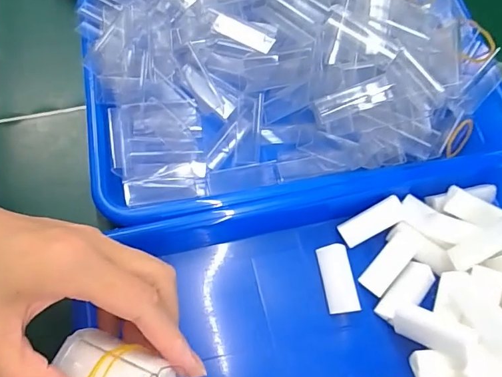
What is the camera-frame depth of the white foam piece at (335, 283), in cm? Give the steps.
Opposite edges: (330, 244), (345, 314)
Physical span across the line of sight ≈ 5.0 cm
Span in pixels = √((345 − 330)² + (314 − 244)²) = 72 px
Focal length ≈ 430 px
Depth = focal length × physical span / span in pixels = 430 × 5.0 / 72 = 29.9 cm
